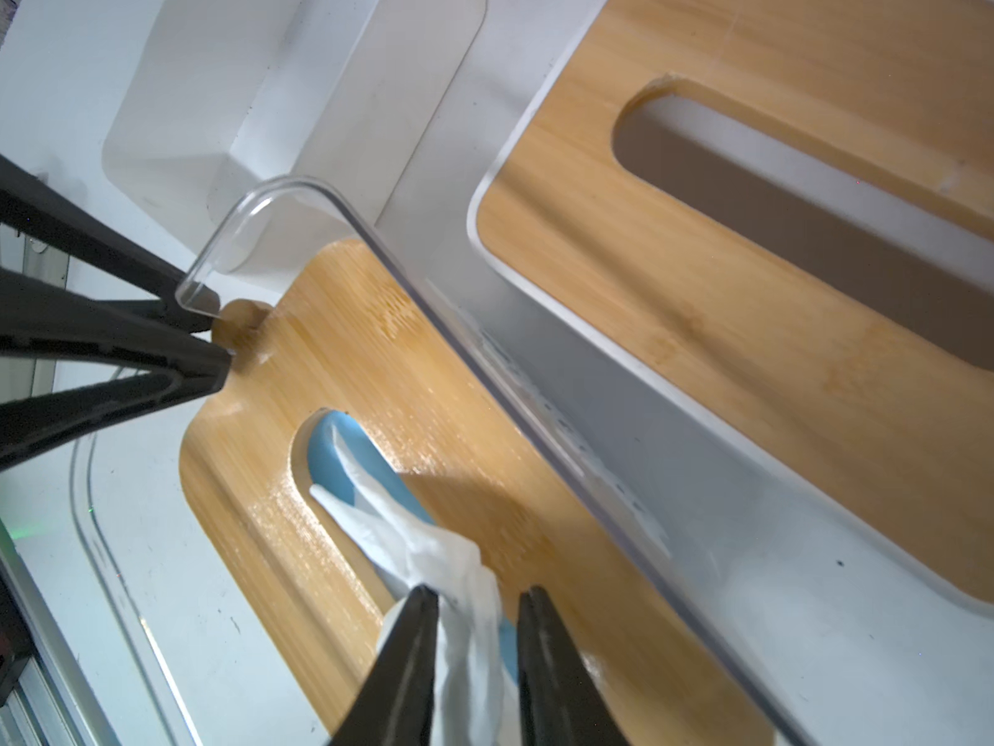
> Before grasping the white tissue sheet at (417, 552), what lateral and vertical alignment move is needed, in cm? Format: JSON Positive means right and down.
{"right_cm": -1.3, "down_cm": -0.4}
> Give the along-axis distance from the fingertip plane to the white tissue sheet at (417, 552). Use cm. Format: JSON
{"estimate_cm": 1.1}
